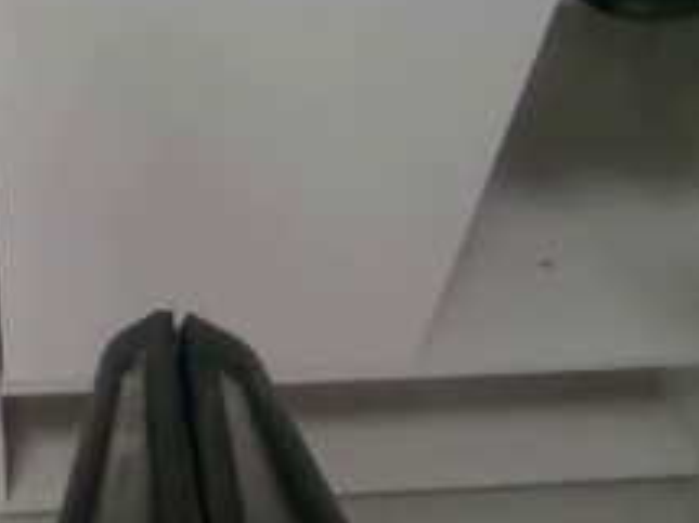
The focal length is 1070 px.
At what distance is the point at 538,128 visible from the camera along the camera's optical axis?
29.87 inches

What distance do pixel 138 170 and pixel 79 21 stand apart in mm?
77

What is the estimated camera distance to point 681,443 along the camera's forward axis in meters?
0.783

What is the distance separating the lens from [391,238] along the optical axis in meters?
0.530

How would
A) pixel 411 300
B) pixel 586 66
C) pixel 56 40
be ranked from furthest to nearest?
pixel 586 66
pixel 411 300
pixel 56 40

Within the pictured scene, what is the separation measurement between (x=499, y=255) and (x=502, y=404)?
0.431ft

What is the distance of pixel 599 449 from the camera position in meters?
0.762

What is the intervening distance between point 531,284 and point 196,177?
26.2 cm

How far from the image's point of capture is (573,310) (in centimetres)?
65.9

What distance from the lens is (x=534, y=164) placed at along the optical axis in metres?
0.735

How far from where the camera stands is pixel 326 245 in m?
0.522

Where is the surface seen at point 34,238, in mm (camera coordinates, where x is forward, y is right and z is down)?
(466, -140, -12)

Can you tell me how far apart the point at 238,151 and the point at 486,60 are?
10.4 cm

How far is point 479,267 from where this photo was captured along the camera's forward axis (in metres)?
0.663

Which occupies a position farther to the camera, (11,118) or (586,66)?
(586,66)

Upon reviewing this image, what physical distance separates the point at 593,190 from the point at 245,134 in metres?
0.327

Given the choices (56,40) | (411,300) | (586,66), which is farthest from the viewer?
(586,66)

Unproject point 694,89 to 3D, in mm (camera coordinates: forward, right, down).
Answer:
(748, 204, -104)

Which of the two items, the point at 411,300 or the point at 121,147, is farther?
the point at 411,300

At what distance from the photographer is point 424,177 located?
0.505m

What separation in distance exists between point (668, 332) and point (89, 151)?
0.367 metres

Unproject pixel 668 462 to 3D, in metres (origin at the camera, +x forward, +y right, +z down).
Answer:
(0.768, 0.205, 0.136)

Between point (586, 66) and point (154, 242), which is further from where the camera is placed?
point (586, 66)
